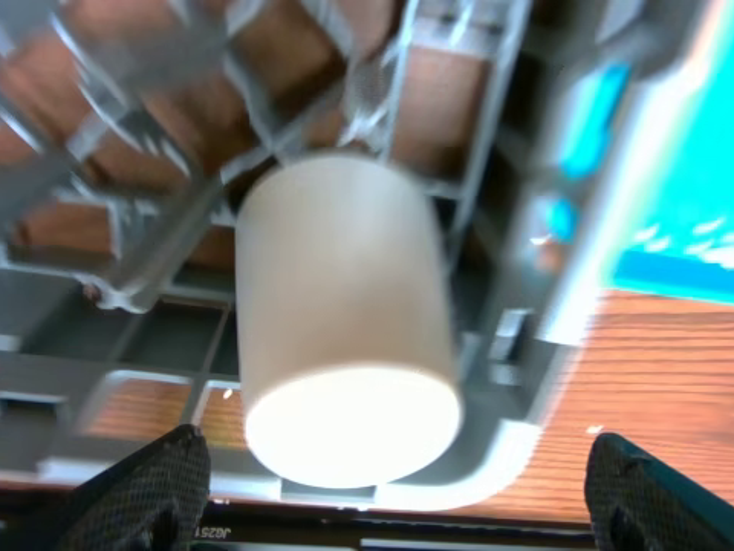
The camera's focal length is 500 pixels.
How much distance separates the camera from the spot at pixel 42,475? Give it in inches. -> roughly 5.7 inches
Let me know the depth of the spot at pixel 225,358. Give it in inches. -> roughly 7.5 inches
Depth ordering question: the spot at pixel 219,492 in front of the spot at pixel 549,510 relative to the camera? -> yes
